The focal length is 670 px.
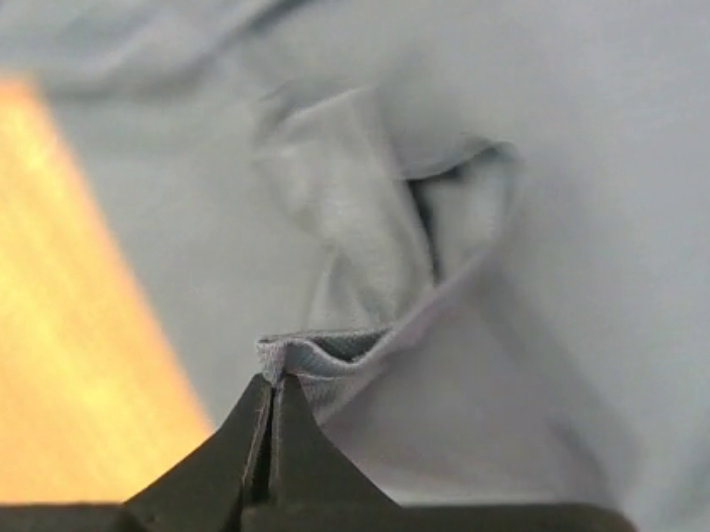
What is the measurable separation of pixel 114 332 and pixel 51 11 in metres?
0.123

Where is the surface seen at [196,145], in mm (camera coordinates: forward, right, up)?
(238, -57, 43)

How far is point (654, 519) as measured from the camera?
0.238m

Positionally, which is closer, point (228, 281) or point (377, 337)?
point (377, 337)

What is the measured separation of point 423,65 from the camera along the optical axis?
219mm

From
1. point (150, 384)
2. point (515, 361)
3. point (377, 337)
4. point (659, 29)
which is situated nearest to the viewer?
point (377, 337)

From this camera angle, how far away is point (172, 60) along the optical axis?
23.3 centimetres

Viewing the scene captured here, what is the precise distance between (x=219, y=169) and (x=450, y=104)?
83 mm

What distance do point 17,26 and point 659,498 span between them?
287 mm

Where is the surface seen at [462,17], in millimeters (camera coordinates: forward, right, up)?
(214, 33, 77)

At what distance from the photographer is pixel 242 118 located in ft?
0.765

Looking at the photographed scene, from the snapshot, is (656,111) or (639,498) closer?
(656,111)

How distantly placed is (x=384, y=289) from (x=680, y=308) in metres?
0.095

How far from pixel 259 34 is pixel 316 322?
3.91 inches

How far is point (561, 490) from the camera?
24.1cm

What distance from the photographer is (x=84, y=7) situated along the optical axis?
0.235 meters

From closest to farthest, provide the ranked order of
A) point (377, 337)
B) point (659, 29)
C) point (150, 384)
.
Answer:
1. point (377, 337)
2. point (659, 29)
3. point (150, 384)

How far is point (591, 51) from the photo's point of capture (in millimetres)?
210

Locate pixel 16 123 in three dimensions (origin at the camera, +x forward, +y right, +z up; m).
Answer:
(0.251, -0.131, 0.055)

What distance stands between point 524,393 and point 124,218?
16.0 centimetres

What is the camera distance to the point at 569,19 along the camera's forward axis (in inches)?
8.23

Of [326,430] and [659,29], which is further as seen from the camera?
[326,430]

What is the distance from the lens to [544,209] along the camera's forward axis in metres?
0.222
